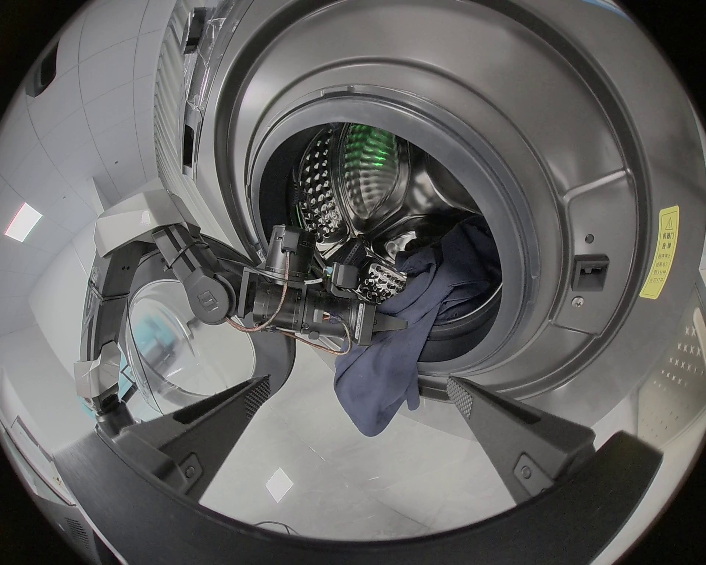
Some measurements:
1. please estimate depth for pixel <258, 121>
Roughly 12.9 cm.
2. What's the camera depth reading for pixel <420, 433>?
40.1 cm from the camera.
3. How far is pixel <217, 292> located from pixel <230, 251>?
Just about 15.5 cm.
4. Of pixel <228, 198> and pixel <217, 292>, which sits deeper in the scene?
Pixel <228, 198>, it's more distant.
